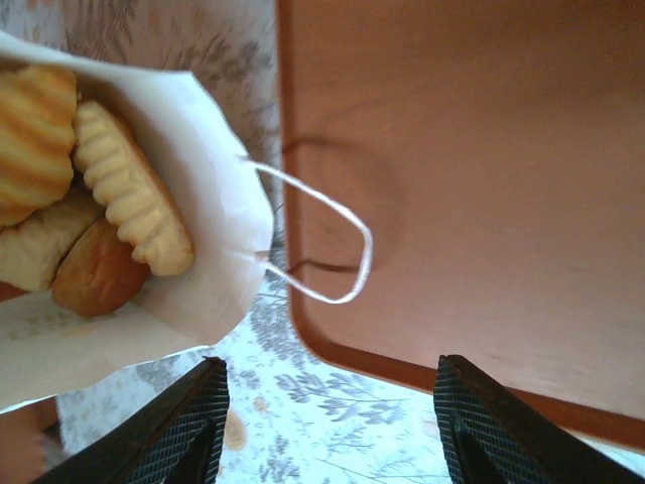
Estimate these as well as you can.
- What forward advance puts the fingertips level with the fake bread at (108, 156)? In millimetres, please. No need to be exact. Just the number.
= 187
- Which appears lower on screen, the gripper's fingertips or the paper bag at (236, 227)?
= the gripper's fingertips
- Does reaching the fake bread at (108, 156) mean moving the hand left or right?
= left
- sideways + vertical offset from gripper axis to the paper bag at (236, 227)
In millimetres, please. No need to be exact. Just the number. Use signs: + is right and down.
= [-68, 48]
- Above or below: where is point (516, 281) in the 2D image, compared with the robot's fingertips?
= above
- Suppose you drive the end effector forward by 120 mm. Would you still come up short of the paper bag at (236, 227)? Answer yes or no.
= yes
